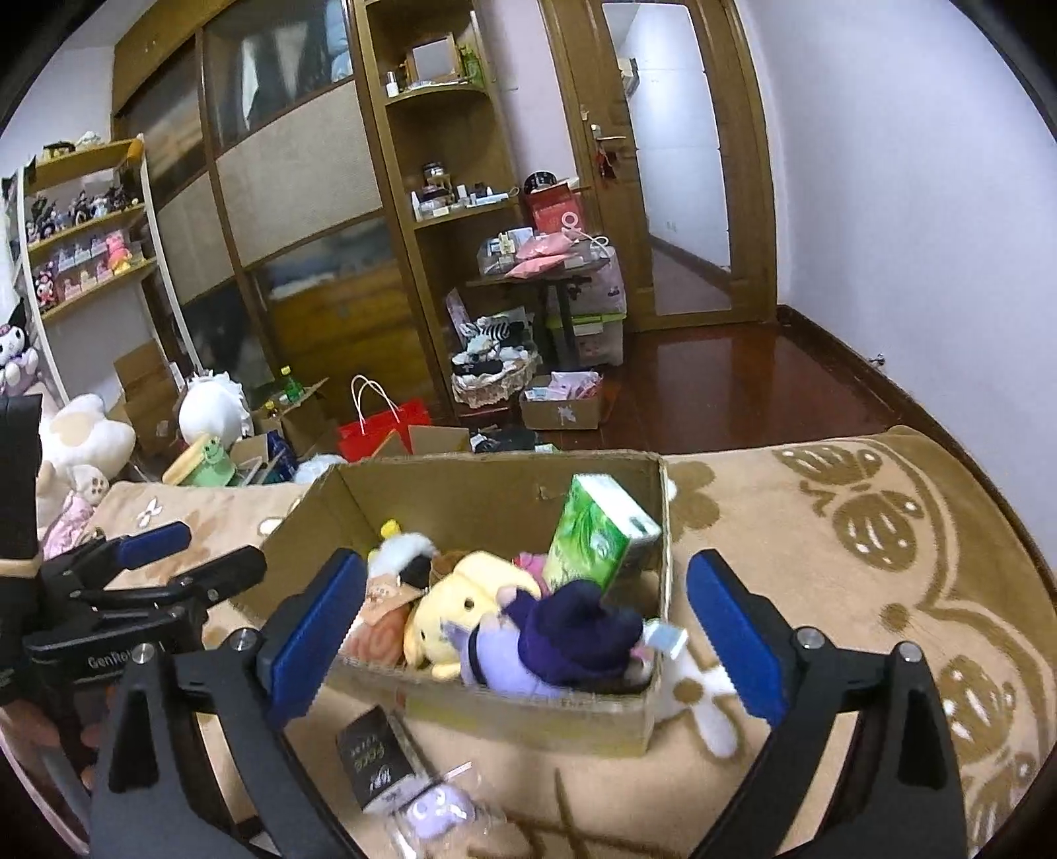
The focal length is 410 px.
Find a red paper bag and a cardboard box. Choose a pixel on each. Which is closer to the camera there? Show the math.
Red paper bag: pixel (361, 437), depth ~ 88.0 cm
Cardboard box: pixel (537, 413), depth ~ 121.2 cm
Comparison: 88.0 < 121.2
Closer to the camera: red paper bag
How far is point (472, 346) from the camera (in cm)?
124.1
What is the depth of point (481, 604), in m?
0.209
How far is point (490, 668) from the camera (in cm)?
15.2
